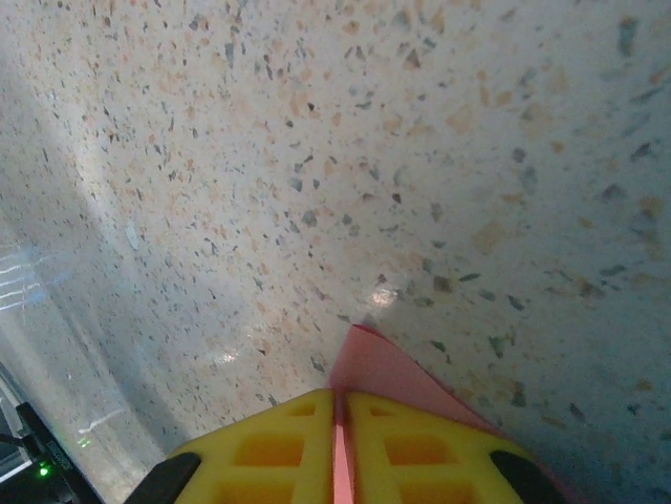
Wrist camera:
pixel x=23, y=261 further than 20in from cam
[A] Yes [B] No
B
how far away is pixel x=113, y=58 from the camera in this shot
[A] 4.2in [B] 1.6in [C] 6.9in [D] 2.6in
A
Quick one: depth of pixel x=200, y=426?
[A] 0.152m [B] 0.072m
A
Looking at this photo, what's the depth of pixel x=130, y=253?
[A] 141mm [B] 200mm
A
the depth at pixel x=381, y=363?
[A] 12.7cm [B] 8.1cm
B
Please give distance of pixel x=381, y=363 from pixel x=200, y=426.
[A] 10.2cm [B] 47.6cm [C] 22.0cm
A
